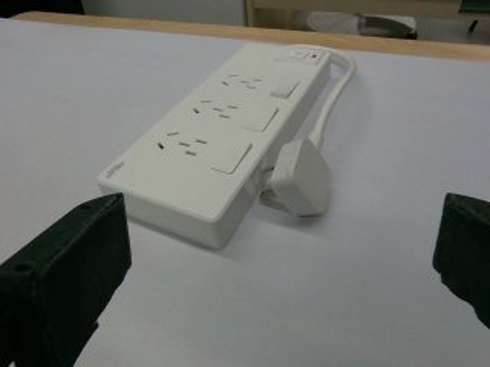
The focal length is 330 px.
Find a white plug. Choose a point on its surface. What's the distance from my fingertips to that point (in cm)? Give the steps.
Where the fingertips would meet: pixel (276, 202), depth ≈ 11.2 cm
White plug: pixel (299, 179), depth ≈ 17.8 cm
Ahead = object depth - fingertip depth = 17.8 - 11.2 = 6.6 cm
Right of the fingertips ≈ 1.7 cm
Down from the fingertips ≈ -0.8 cm
Distance = √(ahead² + right² + down²) = √(6.6² + 1.7² + (-0.8)²) = 6.9 cm
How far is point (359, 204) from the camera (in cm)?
20.2
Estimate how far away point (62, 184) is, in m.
0.233
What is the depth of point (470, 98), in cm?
27.6
